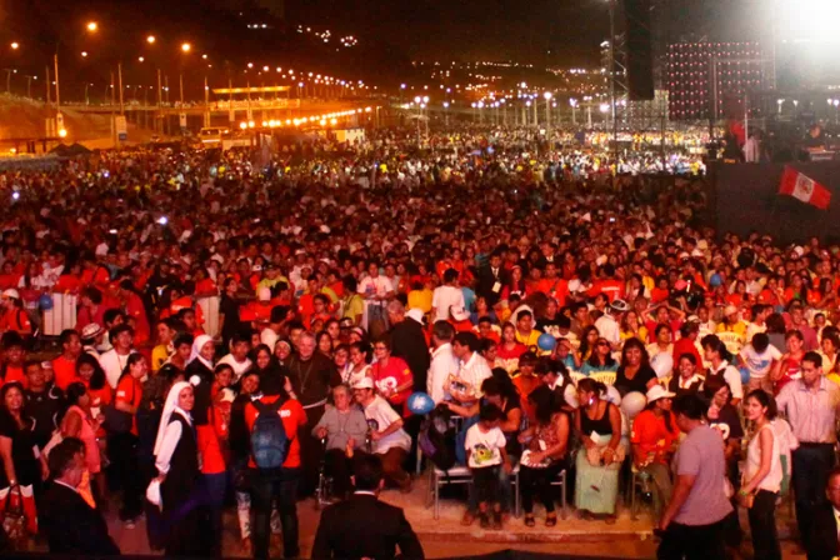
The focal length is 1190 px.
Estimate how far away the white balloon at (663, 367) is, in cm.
997.7
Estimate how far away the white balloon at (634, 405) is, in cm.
907.8
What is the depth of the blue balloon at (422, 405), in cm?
914.8
